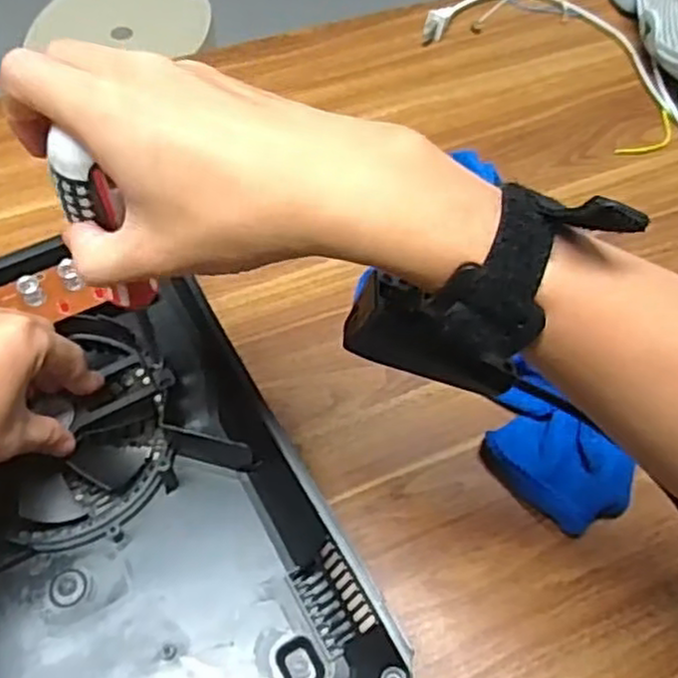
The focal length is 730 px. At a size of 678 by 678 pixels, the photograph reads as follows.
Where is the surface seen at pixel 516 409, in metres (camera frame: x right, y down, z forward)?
(0.118, 0.046, 0.488)

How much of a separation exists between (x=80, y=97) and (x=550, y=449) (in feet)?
1.140

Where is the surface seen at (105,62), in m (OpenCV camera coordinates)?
(-0.085, -0.101, 0.260)

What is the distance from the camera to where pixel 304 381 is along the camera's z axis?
0.490 metres

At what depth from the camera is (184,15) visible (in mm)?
1108

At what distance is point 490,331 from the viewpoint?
0.247 m

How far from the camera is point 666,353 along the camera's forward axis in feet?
0.798

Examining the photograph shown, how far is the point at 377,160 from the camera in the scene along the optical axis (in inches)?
9.62

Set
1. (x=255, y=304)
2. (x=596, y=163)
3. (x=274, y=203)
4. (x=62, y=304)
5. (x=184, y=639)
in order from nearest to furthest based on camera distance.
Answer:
(x=274, y=203)
(x=184, y=639)
(x=62, y=304)
(x=255, y=304)
(x=596, y=163)

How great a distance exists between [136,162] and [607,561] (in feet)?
1.172

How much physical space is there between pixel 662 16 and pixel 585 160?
159mm

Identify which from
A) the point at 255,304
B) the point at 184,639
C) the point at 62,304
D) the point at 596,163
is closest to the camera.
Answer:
the point at 184,639

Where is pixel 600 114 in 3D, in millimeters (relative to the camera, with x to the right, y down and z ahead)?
(239, -205, 648)

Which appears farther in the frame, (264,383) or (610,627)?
(264,383)

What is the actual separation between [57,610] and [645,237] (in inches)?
19.54

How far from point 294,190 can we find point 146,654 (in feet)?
0.889

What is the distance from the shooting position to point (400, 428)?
477mm

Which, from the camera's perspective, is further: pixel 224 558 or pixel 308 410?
pixel 308 410

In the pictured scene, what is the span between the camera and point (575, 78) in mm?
672

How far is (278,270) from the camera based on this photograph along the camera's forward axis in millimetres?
537

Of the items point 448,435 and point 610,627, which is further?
point 448,435

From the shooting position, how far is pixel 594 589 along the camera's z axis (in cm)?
43.4

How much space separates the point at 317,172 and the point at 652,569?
0.340 m
